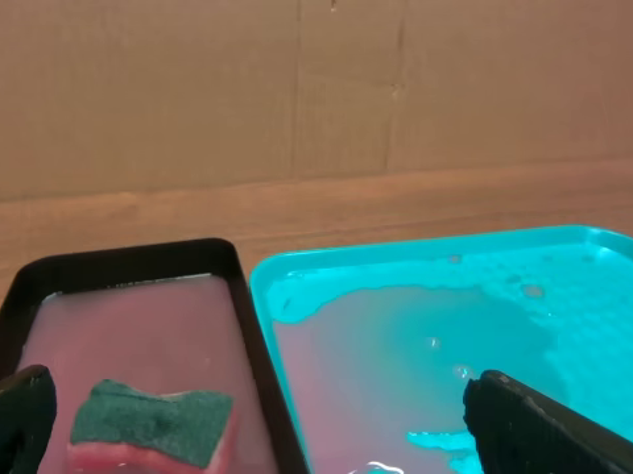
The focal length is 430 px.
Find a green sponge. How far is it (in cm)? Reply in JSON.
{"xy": [173, 425], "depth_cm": 24.7}
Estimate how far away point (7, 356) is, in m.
0.31
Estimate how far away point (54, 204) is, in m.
0.57
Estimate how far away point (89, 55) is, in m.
0.52
